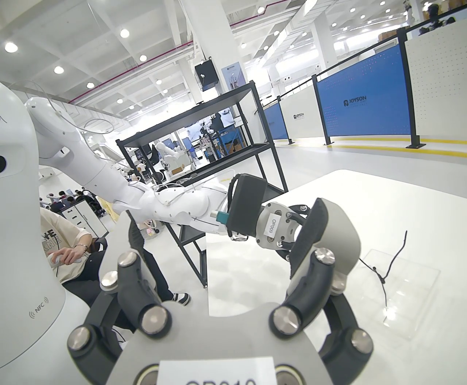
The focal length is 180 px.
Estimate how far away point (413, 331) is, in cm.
19.9
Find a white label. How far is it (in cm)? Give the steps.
Position in the image: (258, 370)
Edge pixels: (158, 370), (274, 370)
Span in the image = 274 - 158 = 116 px
True span ≈ 3.1 cm
Depth = focal length × true span / span in the image = 180 × 3.1 / 116 = 4.8 cm
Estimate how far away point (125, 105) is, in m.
4.794
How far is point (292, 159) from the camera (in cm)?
246.3
